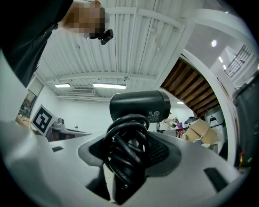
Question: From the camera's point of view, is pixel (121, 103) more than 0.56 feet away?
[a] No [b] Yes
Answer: a

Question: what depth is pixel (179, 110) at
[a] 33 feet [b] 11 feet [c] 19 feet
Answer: b

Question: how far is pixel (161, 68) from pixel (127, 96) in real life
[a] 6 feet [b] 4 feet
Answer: a

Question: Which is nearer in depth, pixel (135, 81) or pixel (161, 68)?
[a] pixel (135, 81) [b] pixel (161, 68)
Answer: b

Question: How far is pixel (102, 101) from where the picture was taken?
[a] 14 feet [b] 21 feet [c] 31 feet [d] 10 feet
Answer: d

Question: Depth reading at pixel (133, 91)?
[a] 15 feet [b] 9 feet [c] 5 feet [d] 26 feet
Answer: b

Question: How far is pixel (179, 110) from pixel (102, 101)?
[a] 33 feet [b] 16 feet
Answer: b

